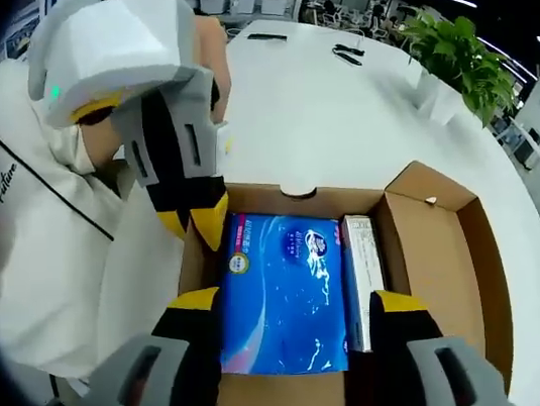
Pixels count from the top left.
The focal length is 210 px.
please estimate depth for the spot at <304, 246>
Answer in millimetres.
168mm.
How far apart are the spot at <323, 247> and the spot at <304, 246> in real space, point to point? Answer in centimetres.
1.6cm.
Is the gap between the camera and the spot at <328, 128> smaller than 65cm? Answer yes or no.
Yes.
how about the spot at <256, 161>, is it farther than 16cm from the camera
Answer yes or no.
Yes.
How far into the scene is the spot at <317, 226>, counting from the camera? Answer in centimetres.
18.1cm.
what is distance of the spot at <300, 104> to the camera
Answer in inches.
15.5in.
